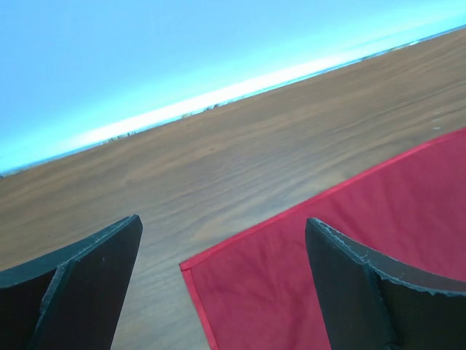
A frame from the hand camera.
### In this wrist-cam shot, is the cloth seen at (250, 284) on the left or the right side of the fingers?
Going by the photo, right.

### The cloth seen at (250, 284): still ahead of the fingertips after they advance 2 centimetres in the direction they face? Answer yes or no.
yes

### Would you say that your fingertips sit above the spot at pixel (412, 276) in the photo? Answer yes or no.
Yes.

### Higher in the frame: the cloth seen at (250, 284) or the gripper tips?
The gripper tips are higher in the frame.

